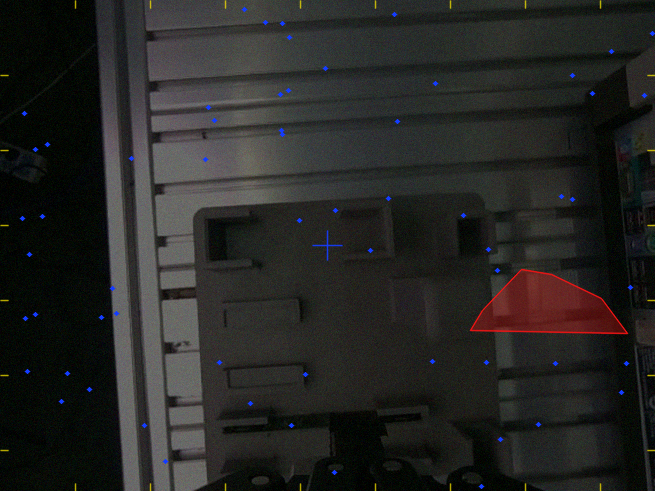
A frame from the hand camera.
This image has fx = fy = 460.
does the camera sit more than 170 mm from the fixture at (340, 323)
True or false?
true
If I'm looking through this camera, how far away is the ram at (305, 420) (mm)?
323
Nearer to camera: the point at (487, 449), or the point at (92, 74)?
point at (487, 449)
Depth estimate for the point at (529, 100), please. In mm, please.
356
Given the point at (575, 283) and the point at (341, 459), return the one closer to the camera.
point at (341, 459)
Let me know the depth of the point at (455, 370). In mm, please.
333
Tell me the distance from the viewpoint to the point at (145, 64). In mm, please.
349
